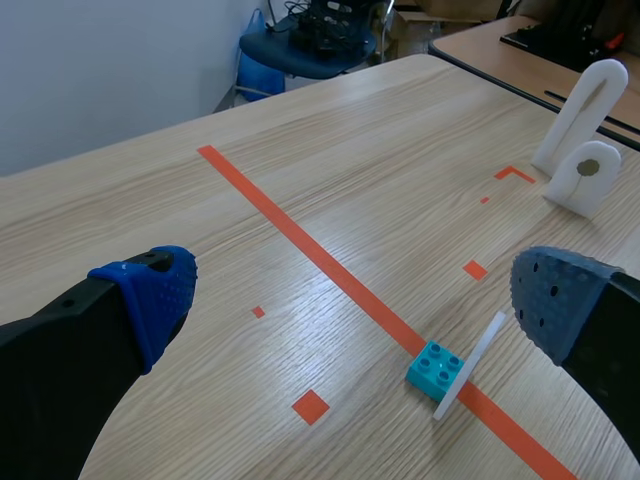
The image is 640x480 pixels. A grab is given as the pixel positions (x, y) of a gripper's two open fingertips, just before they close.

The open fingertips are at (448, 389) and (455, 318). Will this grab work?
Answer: No

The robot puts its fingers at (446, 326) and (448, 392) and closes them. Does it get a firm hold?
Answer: No

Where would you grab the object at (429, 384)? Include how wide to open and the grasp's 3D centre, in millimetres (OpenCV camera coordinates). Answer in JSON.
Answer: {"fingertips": [[416, 335], [480, 381]], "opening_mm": 59, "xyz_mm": [99, 87, 312]}

